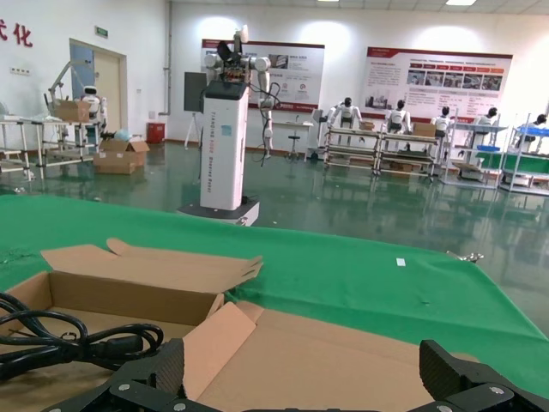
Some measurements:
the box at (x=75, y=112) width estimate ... 28.7 cm
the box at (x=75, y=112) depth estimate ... 458.5 cm
